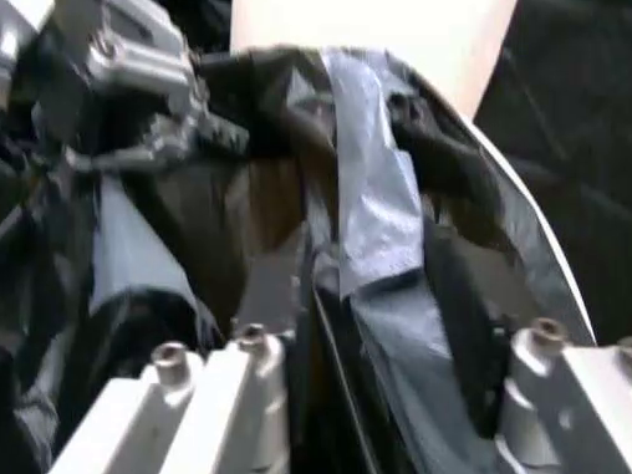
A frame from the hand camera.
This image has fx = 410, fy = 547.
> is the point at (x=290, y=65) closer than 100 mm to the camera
no
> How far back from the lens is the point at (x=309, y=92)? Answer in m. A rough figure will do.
0.17 m
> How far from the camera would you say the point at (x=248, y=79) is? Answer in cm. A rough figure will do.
18 cm
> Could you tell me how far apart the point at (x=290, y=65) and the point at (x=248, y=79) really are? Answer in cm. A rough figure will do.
2 cm
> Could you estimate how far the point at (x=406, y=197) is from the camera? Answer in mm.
134 mm
